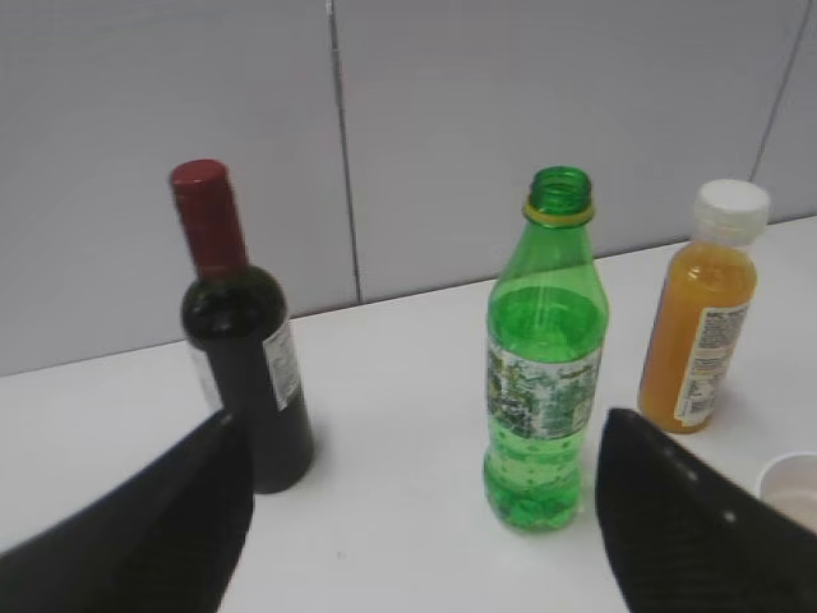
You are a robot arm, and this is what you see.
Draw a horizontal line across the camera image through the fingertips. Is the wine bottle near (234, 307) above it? Yes.
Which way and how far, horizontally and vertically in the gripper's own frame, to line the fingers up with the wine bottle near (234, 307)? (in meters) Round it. 0.09 meters to the left, then 0.05 meters down.
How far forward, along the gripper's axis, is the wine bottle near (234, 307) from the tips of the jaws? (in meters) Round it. 0.20 meters.
